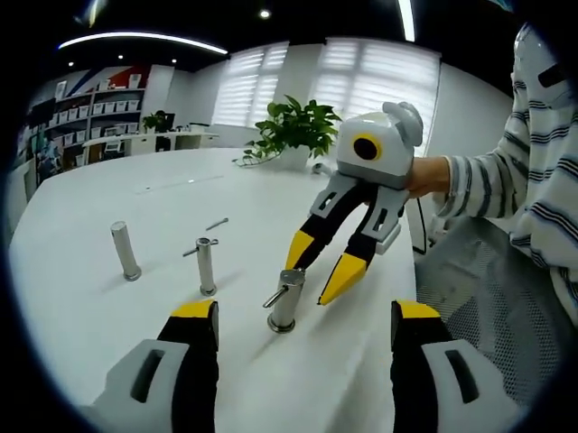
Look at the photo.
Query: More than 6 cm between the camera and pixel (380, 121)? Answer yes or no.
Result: Yes.
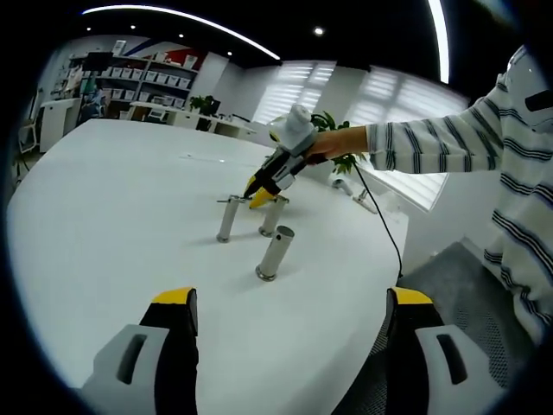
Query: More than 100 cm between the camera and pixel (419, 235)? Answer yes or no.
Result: Yes.
